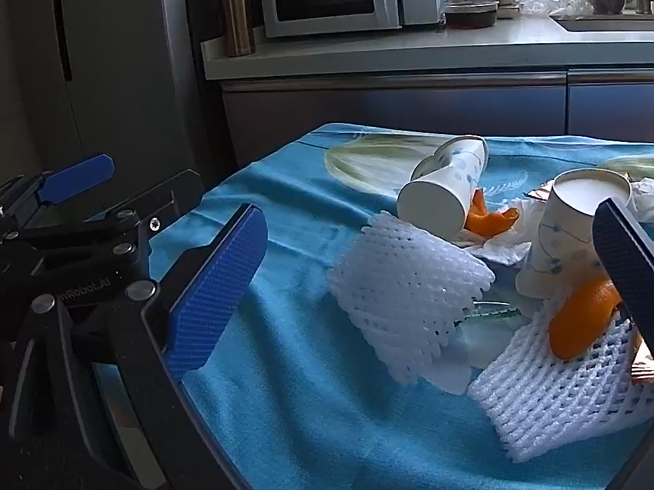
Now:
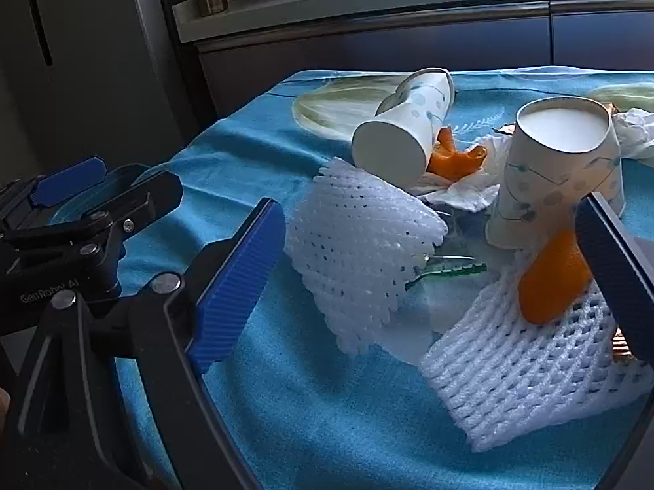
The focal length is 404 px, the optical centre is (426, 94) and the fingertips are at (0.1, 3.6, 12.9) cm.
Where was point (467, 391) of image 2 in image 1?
[511, 410]
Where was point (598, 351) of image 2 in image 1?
[616, 380]
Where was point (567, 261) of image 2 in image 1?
[592, 305]
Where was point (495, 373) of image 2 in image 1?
[533, 397]
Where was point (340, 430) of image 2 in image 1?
[393, 449]
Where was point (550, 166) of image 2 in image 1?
[579, 228]
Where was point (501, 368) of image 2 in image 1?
[537, 393]
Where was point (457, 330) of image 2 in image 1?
[499, 362]
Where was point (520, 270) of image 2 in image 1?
[548, 315]
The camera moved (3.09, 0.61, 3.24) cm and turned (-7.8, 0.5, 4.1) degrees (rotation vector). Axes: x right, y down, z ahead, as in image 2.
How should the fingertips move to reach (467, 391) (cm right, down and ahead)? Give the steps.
In image 1: (511, 410)
Lens distortion: too large to triangulate
Estimated depth ≈ 12.4 cm
Right of the camera ≈ 1.6 cm
Down from the camera ≈ 11.4 cm
From the fingertips = (right, down, depth) - fingertips = (1.6, 11.4, 12.4) - (0.1, 3.6, 12.9) = (1.5, 7.8, -0.5) cm
Would closing now pinch that exact spot? no
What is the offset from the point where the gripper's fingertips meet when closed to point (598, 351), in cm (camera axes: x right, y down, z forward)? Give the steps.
In image 1: (616, 380)
Lens distortion: too large to triangulate
Estimated depth ≈ 13.6 cm
Right of the camera ≈ 7.4 cm
Down from the camera ≈ 11.0 cm
From the fingertips = (right, down, depth) - fingertips = (7.4, 11.0, 13.6) - (0.1, 3.6, 12.9) = (7.3, 7.4, 0.7) cm
Would closing now pinch that exact spot? no
